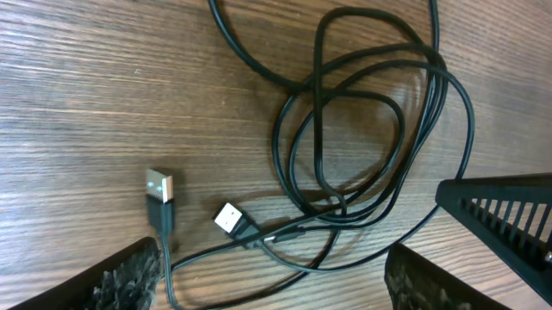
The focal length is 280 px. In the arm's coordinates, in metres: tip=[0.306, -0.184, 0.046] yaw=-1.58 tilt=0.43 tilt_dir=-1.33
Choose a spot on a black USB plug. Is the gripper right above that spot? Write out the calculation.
Black USB plug: at (159, 201)
Spot straight below the gripper: (228, 183)
Offset right in the picture ≈ -0.034 m
Offset up in the picture ≈ 0.001 m
Picture right, in the arm's axes = (cos(yaw), sin(yaw)) = (cos(-1.58), sin(-1.58)) = (-0.009, -1.000)
Picture up, in the arm's axes = (-sin(yaw), cos(yaw)) = (1.000, -0.009)
Move = offset right · picture right + offset up · picture up = -0.034 · (-0.009, -1.000) + 0.001 · (1.000, -0.009) = (0.001, 0.034) m
New position = tip + move = (0.306, -0.184) + (0.001, 0.034) = (0.307, -0.150) m
Length of the move = √(0.001² + 0.034²) = 0.034 m
Lined up (within 0.02 m)? 0.034 ≥ 0.02, so no
